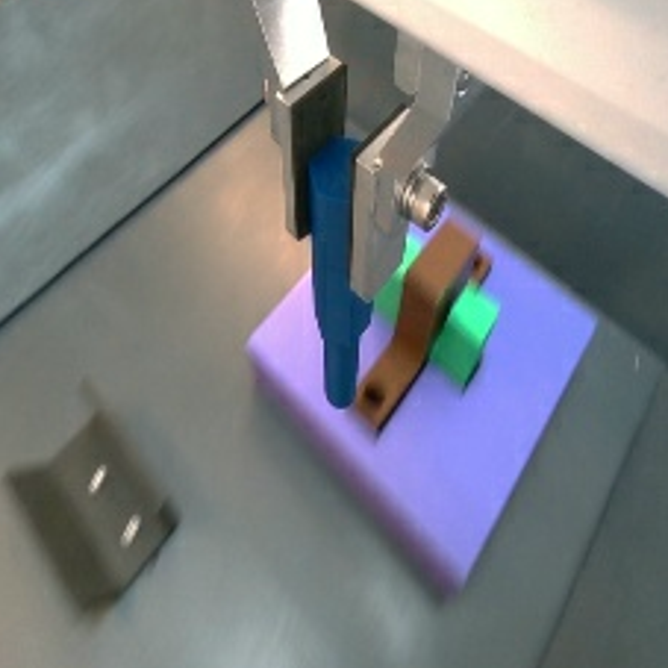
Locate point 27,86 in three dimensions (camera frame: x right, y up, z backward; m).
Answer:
(-0.330, 0.200, -0.479)

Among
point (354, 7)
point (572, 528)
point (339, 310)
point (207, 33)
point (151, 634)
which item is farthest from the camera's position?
point (207, 33)

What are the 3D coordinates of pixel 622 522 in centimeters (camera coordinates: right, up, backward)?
(24.1, -11.8, -38.9)

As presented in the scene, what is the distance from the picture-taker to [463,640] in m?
0.366

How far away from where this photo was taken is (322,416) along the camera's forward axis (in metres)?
0.382

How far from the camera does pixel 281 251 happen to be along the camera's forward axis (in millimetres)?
525

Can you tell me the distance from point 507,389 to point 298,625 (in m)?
0.228

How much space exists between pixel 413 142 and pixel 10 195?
521mm

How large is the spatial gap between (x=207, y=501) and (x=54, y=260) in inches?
10.97

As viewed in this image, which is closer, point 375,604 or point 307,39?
point 307,39

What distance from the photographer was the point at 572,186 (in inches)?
18.63

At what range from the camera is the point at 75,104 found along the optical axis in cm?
50.4

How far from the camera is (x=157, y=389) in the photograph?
448 millimetres

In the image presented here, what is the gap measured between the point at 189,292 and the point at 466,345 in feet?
0.970

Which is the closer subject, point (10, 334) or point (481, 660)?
point (481, 660)

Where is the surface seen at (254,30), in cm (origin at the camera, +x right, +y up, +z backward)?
(-10.9, 31.3, -62.4)

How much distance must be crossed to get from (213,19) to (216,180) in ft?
0.549

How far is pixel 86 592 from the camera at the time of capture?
0.344 meters

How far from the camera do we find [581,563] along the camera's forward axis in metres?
0.393

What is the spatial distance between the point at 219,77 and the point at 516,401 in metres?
0.472

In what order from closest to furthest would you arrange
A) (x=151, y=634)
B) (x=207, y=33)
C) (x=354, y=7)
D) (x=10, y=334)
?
(x=151, y=634), (x=10, y=334), (x=354, y=7), (x=207, y=33)

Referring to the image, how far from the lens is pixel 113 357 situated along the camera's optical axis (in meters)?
0.461

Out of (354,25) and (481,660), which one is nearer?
(481,660)
